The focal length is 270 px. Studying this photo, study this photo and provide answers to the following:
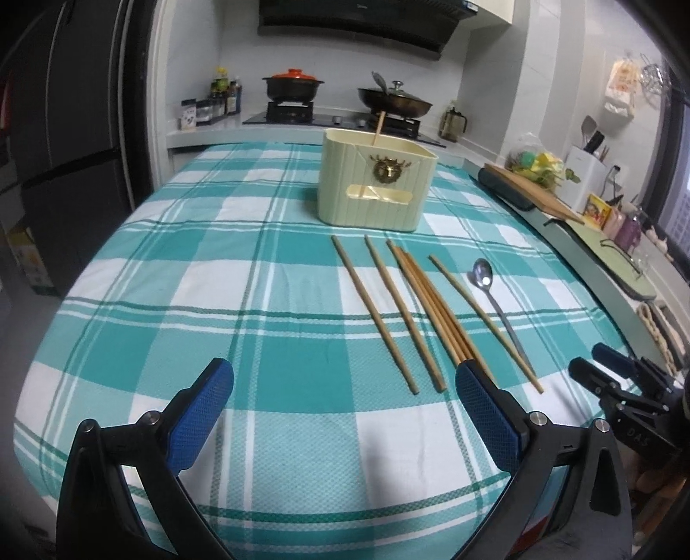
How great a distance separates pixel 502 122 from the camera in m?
0.812

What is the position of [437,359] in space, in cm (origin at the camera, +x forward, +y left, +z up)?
(22.4, -8.5, -6.7)

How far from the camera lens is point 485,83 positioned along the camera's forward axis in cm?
84.6

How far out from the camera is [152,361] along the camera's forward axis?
0.175 metres

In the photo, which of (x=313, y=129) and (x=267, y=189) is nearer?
(x=267, y=189)

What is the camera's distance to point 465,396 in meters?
0.096

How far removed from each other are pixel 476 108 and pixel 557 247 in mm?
945

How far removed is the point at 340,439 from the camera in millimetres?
161

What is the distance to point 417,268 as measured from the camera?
1.049 ft

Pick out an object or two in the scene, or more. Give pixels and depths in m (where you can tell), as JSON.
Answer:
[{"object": "cream utensil holder", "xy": [373, 187], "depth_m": 0.344}, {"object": "teal checked tablecloth", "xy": [172, 275], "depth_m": 0.254}, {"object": "dark fridge", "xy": [64, 129]}, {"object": "metal spoon", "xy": [496, 301], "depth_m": 0.302}]

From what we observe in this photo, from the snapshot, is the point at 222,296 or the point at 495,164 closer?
the point at 222,296

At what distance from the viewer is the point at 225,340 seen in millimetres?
208

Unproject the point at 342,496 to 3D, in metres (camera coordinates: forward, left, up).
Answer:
(0.128, 0.000, -0.132)

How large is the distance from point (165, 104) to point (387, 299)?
0.874 m

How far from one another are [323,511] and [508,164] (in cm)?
123.4

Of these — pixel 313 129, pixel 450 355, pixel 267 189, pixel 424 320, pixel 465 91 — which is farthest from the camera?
pixel 465 91

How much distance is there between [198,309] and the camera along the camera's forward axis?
8.97 inches

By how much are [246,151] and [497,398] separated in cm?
76.8
